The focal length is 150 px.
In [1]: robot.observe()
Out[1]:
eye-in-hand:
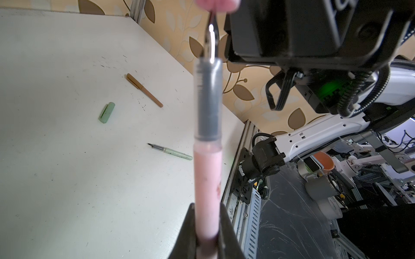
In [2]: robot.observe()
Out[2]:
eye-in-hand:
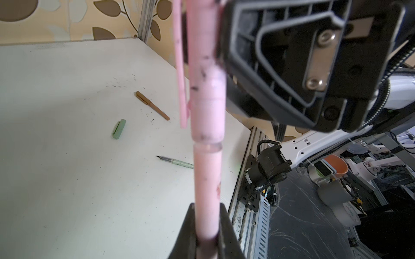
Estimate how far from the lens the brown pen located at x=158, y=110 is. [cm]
47.8
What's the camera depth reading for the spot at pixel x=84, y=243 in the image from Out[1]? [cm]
21.7
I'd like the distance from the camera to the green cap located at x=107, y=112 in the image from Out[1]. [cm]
34.0
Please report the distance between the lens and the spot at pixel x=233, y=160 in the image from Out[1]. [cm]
50.8
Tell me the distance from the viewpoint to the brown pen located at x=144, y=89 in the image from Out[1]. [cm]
44.5
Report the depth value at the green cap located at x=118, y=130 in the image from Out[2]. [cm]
37.0
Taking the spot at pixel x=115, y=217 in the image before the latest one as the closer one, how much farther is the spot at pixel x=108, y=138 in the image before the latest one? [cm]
6.4
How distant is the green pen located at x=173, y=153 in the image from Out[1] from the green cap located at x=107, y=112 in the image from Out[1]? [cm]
18.0
